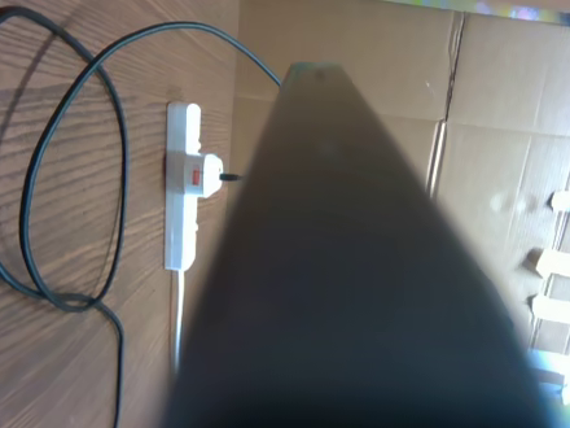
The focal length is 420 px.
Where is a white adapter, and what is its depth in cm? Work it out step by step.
Pixel: (194, 169)
Edges: (192, 264), (195, 104)
Size in pixels = √((195 − 192)² + (264 − 104)²) = 160 px
True size ≈ 20.3 cm
Distance = focal length × true size ÷ size in pixels = 420 × 20.3 ÷ 160 = 53.3 cm
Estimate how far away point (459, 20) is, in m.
0.842
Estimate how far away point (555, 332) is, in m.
1.021
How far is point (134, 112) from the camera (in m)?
0.394
